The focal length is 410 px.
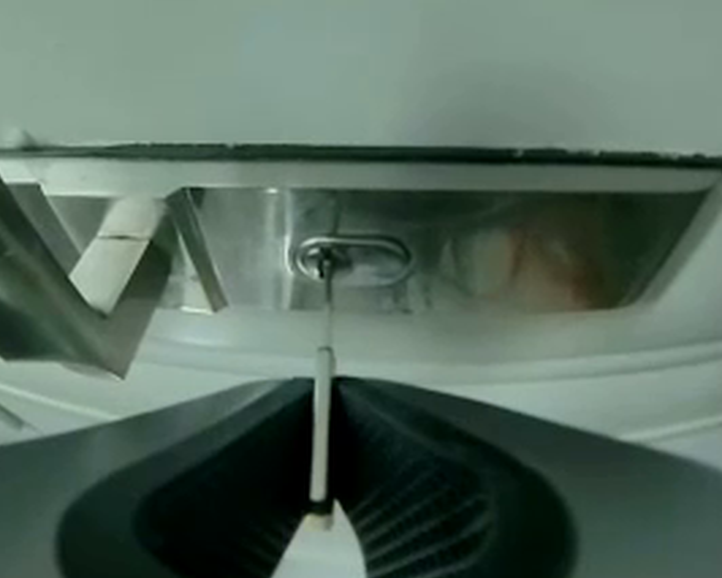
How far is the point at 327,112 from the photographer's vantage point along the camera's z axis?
4.04 inches

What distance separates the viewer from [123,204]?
11.9 cm

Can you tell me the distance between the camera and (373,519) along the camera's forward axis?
106 mm

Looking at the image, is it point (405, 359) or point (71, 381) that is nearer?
point (405, 359)

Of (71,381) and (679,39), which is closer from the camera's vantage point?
(679,39)

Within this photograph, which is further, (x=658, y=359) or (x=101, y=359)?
(x=658, y=359)

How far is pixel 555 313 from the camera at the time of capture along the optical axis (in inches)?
6.86

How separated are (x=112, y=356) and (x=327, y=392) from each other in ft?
0.25

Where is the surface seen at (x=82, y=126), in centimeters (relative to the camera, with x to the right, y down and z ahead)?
(-8.8, -4.8, 10.5)

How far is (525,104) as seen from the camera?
100mm

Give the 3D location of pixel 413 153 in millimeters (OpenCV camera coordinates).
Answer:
(15, -38, 110)

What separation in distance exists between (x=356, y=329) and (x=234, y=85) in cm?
12.2

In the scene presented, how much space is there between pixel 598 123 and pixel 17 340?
0.552 ft

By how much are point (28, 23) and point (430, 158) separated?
0.413 ft

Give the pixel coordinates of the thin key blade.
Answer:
[321,424]

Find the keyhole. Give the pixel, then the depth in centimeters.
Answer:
(346, 261), 14.1 centimeters

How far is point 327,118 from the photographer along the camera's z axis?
0.340 ft

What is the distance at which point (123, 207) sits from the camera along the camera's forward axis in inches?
4.70

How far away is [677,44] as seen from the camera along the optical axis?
8.4 cm
